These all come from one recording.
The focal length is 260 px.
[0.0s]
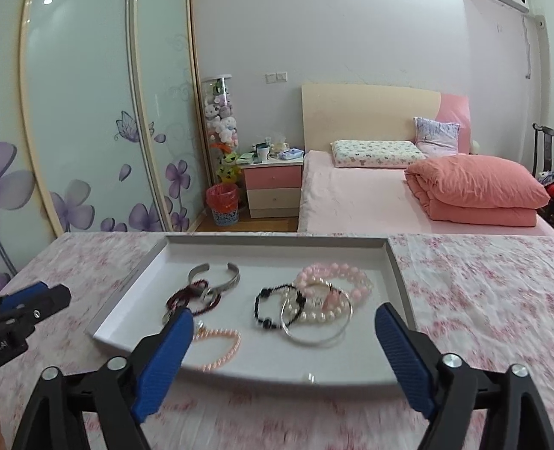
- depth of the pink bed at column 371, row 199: 4.1 ft
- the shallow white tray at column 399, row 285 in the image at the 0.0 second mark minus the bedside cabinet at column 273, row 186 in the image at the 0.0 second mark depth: -5.8 ft
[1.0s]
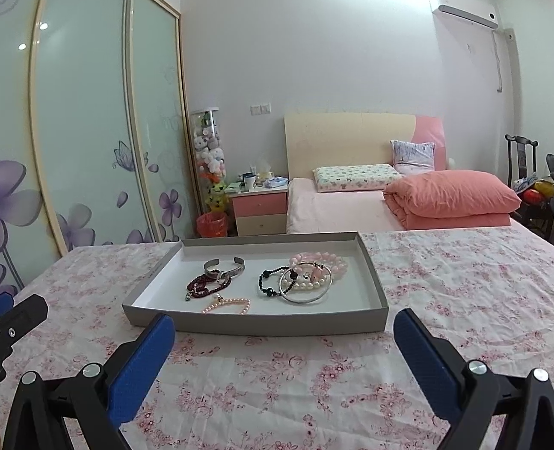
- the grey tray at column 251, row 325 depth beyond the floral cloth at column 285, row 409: 0.3 ft
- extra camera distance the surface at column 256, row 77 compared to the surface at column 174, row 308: 5.7 ft
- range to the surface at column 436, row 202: 3.5 ft
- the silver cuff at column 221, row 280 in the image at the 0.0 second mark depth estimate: 1.1 ft
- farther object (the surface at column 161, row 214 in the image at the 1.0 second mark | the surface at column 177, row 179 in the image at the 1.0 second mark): the surface at column 177, row 179 in the image at the 1.0 second mark
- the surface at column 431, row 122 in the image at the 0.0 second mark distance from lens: 5.7 ft
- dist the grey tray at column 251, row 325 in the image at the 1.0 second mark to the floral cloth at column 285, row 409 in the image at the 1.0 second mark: 0.3 ft
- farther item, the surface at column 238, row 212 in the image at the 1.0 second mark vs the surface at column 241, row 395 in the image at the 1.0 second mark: the surface at column 238, row 212 in the image at the 1.0 second mark
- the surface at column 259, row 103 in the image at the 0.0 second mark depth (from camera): 6.8 ft
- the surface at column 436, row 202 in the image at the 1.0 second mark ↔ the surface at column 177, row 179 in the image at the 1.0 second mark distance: 6.2 ft
